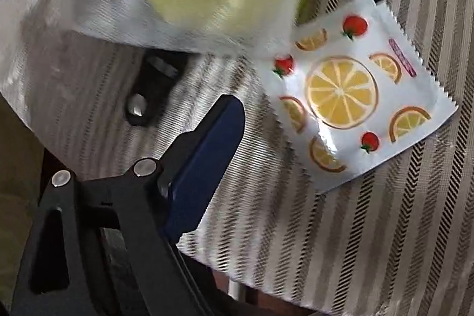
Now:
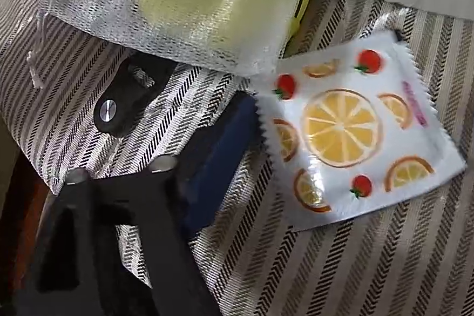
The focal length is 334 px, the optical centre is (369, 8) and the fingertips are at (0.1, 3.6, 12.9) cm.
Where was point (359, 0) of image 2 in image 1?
out of view
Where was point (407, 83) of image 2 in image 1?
[393, 40]
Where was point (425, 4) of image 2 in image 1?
out of view
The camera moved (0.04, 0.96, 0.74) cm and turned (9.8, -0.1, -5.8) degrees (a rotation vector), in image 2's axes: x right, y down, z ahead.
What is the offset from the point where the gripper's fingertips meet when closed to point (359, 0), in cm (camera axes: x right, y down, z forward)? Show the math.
Match in image 1: out of view, so can't triangulate
Depth by eye ≈ 14.6 cm
Right of the camera = (x − centre x) × depth ÷ focal length = (359 − 369) × 14.6 ÷ 334 = -0.4 cm
Down from the camera = (y − centre y) × depth ÷ focal length = (0 − 8) × 14.6 ÷ 334 = -0.3 cm
Offset = (right, down, depth) − fingertips = (-0.4, -0.3, 14.6) − (0.1, 3.6, 12.9) = (-0.5, -3.9, 1.7) cm
Between the fingers? no
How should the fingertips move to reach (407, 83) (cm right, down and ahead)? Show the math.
Match in image 1: (393, 40)
Lens distortion: too large to triangulate
Depth by eye ≈ 12.3 cm
Right of the camera = (x − centre x) × depth ÷ focal length = (407 − 369) × 12.3 ÷ 334 = 1.4 cm
Down from the camera = (y − centre y) × depth ÷ focal length = (83 − 8) × 12.3 ÷ 334 = 2.8 cm
Offset = (right, down, depth) − fingertips = (1.4, 2.8, 12.3) − (0.1, 3.6, 12.9) = (1.3, -0.8, -0.6) cm
Between the fingers? yes
